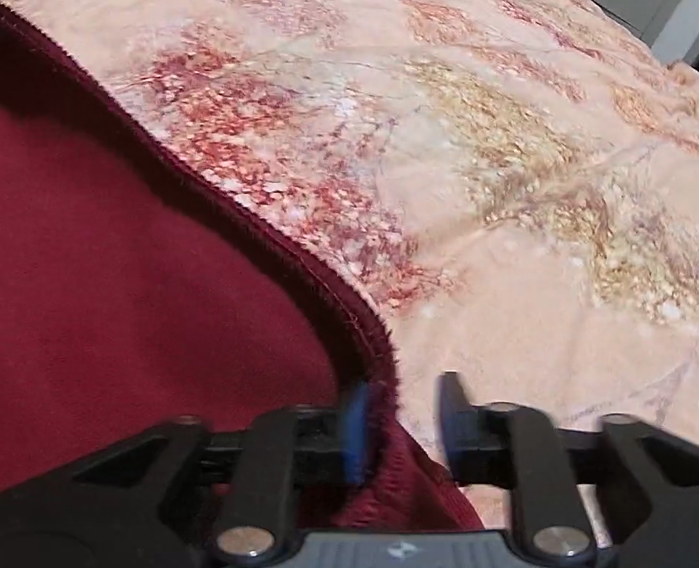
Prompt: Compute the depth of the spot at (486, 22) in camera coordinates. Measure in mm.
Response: approx. 633 mm

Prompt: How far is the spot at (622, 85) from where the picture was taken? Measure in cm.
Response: approx. 63.9 cm

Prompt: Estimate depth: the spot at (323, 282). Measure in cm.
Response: approx. 16.6 cm

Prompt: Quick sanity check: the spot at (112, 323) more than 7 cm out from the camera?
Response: yes

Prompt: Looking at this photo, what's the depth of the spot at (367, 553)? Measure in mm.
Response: approx. 60 mm

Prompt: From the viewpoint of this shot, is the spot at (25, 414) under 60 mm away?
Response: no

